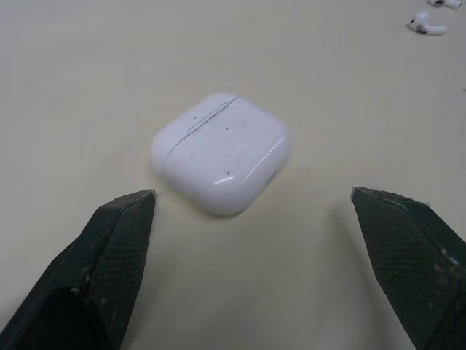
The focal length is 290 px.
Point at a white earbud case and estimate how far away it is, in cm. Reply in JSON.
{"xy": [220, 152], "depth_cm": 10.6}
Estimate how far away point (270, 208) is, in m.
0.11
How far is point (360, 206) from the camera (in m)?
0.09
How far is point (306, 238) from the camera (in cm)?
10.5
